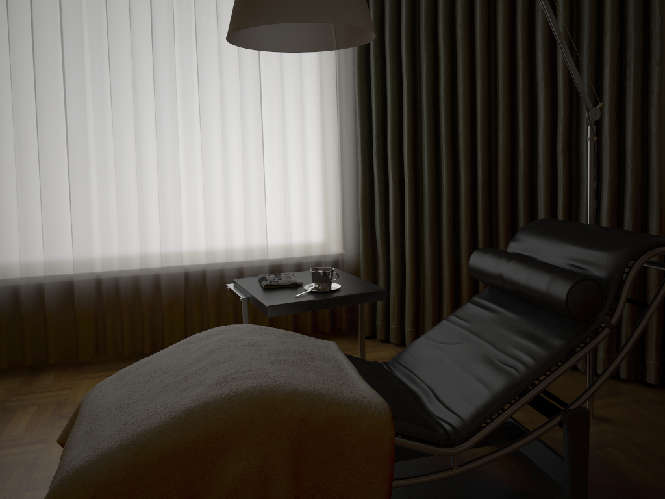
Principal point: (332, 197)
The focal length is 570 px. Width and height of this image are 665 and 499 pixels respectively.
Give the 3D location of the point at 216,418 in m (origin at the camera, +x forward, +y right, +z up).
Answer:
(1.32, -0.27, -0.51)

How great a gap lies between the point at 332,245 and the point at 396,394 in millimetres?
1646

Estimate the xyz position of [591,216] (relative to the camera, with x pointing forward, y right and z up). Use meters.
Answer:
(2.19, 0.99, -0.07)

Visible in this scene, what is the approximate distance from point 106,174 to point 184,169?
0.39m

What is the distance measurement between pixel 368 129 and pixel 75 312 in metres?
1.83

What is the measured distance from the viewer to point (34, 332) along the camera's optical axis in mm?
2916

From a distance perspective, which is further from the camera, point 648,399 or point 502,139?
point 502,139

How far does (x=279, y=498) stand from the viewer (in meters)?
1.34

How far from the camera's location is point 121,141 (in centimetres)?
296

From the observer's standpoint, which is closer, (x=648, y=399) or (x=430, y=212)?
(x=648, y=399)

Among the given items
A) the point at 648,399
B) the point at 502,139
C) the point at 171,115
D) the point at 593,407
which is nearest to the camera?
the point at 593,407

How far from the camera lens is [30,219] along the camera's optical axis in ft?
9.46

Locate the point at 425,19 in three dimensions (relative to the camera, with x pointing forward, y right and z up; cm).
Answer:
(292, 47, 91)

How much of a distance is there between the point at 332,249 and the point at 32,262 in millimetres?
1569

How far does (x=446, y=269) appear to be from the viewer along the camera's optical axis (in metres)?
2.97

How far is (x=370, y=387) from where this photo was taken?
61.6 inches

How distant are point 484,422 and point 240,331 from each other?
0.77 meters

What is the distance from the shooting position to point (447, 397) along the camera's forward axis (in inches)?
66.1

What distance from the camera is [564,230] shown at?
194cm

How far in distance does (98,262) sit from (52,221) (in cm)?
31

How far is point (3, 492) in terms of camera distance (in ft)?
6.10

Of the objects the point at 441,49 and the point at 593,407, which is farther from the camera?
the point at 441,49

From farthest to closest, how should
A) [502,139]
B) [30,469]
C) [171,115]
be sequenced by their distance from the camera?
1. [171,115]
2. [502,139]
3. [30,469]
